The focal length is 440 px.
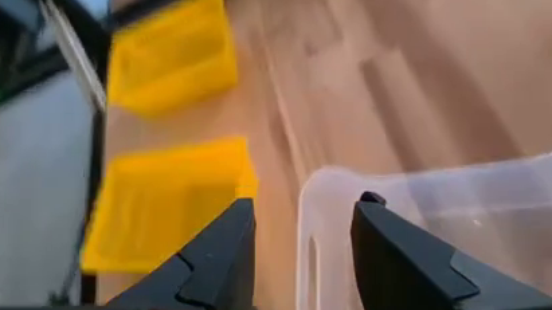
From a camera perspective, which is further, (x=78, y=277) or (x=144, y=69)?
(x=144, y=69)

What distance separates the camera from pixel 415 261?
0.239ft

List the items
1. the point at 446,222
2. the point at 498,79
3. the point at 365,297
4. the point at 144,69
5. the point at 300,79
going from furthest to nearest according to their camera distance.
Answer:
the point at 144,69 → the point at 300,79 → the point at 498,79 → the point at 446,222 → the point at 365,297

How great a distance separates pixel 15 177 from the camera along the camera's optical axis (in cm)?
199.0

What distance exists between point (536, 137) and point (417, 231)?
0.307 m

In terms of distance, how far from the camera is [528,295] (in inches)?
2.48

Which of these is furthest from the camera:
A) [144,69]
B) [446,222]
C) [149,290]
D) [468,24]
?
[144,69]

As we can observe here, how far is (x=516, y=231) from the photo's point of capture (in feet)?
1.027

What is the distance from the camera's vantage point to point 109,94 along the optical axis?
48.9 cm

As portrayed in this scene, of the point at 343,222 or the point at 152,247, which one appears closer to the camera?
the point at 343,222

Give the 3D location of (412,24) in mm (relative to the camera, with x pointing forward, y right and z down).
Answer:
(438, 138, -132)

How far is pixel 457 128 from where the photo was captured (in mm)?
367

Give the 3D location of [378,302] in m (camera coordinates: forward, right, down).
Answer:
(0.088, 0.020, 0.029)

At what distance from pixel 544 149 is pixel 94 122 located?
1.638 feet

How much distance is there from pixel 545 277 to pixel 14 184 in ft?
7.153

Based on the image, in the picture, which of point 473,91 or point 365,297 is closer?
point 365,297

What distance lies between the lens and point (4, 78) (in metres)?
0.686

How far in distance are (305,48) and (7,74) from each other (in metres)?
0.513

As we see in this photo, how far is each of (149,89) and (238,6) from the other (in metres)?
0.176

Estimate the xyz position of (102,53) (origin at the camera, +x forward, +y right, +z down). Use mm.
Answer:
(618, -251, -148)

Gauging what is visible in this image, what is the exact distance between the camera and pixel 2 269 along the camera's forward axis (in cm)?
172.9

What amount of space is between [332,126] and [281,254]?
0.422 feet

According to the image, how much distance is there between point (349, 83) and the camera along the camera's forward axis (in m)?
0.433
